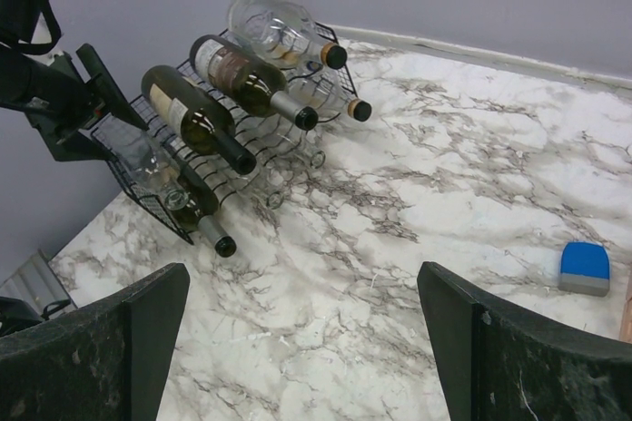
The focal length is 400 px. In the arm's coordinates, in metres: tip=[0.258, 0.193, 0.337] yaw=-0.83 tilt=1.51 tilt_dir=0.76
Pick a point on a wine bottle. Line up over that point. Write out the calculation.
Wine bottle: pixel (250, 81)
Where the gripper would land: (411, 418)
Gap right in the image ~ -0.136 m
Gap up in the image ~ 0.386 m
Image right, in the arm's axes = (cos(yaw), sin(yaw)) = (cos(-0.83), sin(-0.83)) = (0.675, -0.738)
Image up, in the arm's axes = (-sin(yaw), cos(yaw)) = (0.738, 0.675)
Move = gap right * image right + gap up * image up = -0.136 * (0.675, -0.738) + 0.386 * (0.738, 0.675) = (0.193, 0.361) m
Target = tip + move = (0.258, 0.193) + (0.193, 0.361) = (0.451, 0.554) m
Length of the move = sqrt(0.193**2 + 0.361**2) = 0.409 m
Lined up before moving (within 0.02 m)? 0.409 >= 0.02, so no
